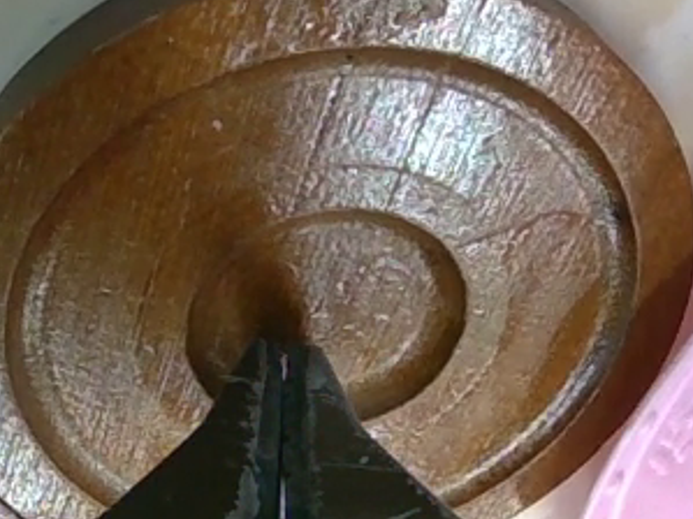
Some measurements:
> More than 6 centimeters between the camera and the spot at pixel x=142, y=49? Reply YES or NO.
YES
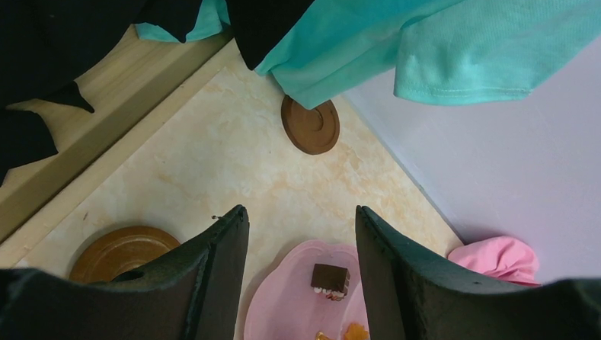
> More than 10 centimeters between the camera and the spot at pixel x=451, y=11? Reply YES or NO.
YES
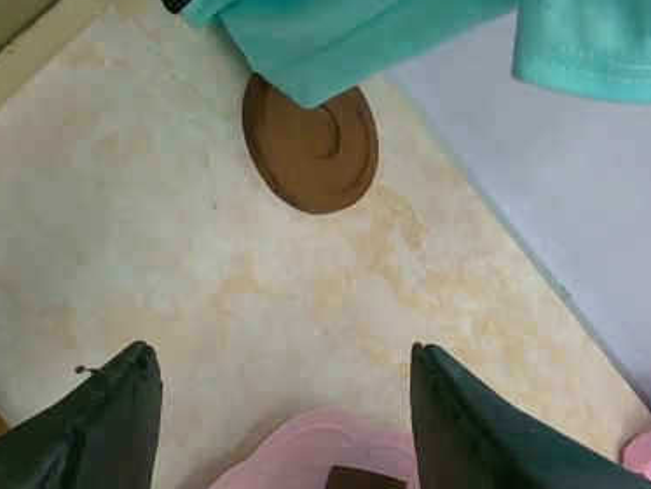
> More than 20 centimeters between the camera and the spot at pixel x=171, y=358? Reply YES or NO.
YES
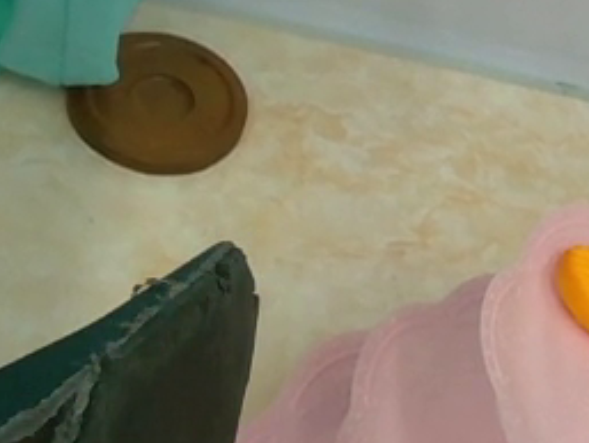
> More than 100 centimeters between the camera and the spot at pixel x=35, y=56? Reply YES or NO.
NO
